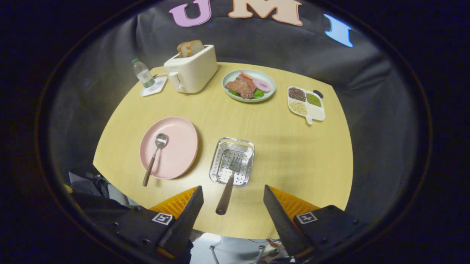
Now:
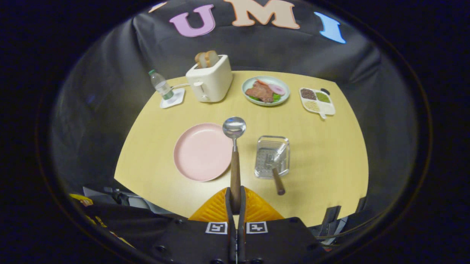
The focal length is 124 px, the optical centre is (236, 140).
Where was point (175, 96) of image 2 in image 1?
[156, 84]
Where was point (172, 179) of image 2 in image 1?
[139, 172]
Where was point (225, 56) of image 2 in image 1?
[210, 47]
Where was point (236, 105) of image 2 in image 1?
[213, 99]
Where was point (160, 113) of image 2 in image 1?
[139, 101]
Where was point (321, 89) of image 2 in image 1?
[313, 91]
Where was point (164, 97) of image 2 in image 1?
[144, 85]
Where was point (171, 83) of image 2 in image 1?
[156, 72]
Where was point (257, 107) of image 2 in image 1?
[235, 102]
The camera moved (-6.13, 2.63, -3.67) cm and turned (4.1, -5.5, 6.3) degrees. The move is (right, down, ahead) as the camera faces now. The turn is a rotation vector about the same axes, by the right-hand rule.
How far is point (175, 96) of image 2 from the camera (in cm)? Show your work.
Same point in image 1: (156, 84)
Lens distortion: too large to triangulate
Depth by eye ≈ 54.9 cm
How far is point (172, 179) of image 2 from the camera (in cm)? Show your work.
Same point in image 1: (139, 172)
Lens distortion: too large to triangulate
Depth by eye ≈ 35.5 cm
